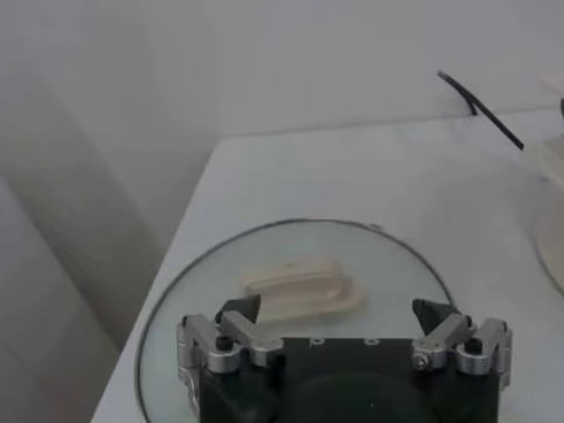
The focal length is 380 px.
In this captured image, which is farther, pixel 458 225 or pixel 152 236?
pixel 152 236

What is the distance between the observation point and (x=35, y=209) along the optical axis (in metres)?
0.78

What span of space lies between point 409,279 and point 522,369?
11.8 centimetres

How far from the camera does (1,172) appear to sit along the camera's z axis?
730 mm

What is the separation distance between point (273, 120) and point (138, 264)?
456 millimetres

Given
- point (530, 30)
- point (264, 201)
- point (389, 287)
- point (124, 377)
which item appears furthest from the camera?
point (530, 30)

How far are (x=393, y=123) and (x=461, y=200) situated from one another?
233 mm

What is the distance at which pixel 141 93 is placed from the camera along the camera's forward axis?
629 mm

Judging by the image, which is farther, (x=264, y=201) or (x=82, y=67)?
(x=82, y=67)

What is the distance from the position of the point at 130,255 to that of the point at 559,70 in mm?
810

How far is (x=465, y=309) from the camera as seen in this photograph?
1.076ft

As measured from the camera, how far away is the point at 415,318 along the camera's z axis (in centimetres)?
32.4

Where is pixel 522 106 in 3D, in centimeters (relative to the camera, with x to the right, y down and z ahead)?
(41.3, -18.1, 61.1)

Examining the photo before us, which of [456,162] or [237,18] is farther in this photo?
[237,18]

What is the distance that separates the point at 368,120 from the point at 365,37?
0.13 meters

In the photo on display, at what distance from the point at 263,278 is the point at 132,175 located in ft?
1.67

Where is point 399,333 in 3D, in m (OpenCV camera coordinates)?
(0.101, 0.105, 0.315)

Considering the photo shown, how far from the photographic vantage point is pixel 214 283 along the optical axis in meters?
0.39

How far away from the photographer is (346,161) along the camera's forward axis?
21.78 inches

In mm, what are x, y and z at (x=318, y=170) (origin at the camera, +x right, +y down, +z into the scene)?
(54, -58, 542)

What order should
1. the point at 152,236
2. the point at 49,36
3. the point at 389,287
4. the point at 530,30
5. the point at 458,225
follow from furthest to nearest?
the point at 152,236 > the point at 49,36 > the point at 530,30 > the point at 458,225 > the point at 389,287

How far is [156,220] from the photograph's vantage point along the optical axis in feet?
2.55

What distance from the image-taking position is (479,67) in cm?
57.5
